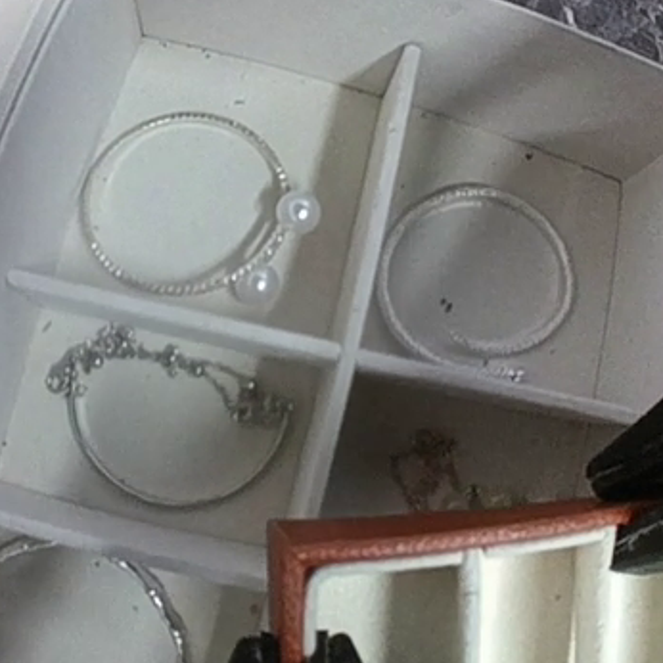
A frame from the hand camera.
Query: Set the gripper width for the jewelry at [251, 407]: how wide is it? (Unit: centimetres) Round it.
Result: About 4 centimeters.
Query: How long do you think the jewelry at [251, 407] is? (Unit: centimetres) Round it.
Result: 6 centimeters, roughly.
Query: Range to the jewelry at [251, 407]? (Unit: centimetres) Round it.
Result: The depth is 17 centimeters.
